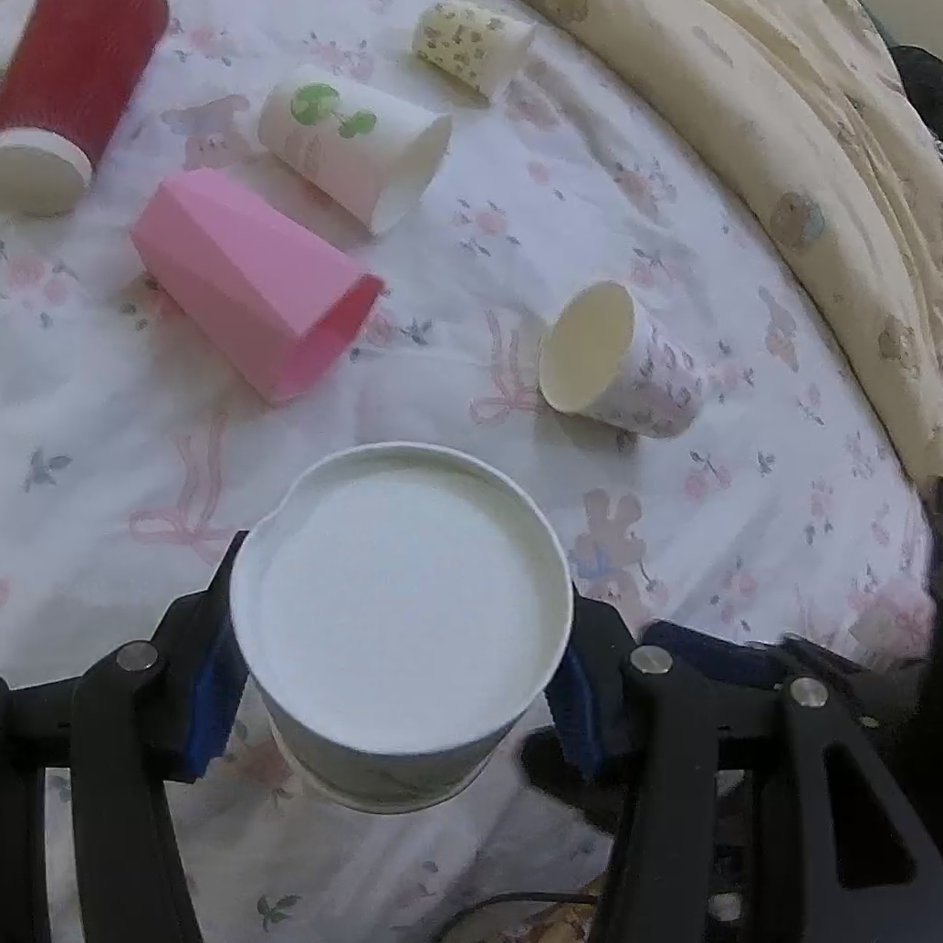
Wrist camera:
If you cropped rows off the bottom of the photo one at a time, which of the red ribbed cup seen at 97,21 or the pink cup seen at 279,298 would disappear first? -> the pink cup
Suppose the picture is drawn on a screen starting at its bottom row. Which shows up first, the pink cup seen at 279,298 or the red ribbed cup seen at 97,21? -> the pink cup
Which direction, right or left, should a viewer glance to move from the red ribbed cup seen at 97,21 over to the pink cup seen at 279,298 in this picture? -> right
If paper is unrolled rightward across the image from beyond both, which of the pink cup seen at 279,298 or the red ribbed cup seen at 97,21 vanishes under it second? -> the pink cup
